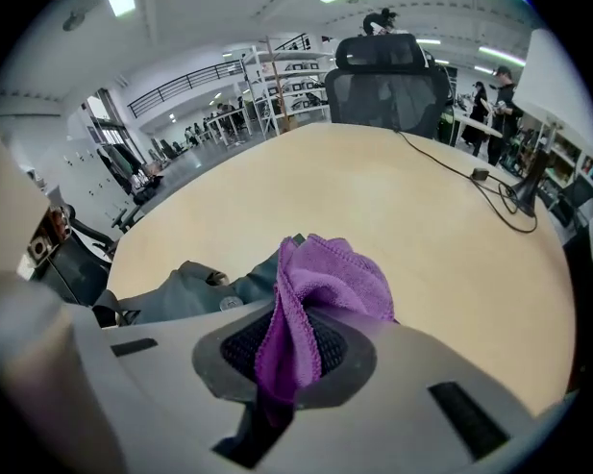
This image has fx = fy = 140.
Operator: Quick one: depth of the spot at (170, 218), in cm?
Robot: Approximately 29.3 cm.
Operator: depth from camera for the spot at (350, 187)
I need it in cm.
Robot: 22.9 cm, roughly.
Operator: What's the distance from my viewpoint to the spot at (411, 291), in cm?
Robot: I'd say 11.5 cm.
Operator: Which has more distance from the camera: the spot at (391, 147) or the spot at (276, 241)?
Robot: Probably the spot at (391, 147).
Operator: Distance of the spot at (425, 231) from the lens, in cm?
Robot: Looks like 15.0 cm.
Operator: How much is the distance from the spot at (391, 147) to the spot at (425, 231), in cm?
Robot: It's about 30.1 cm.
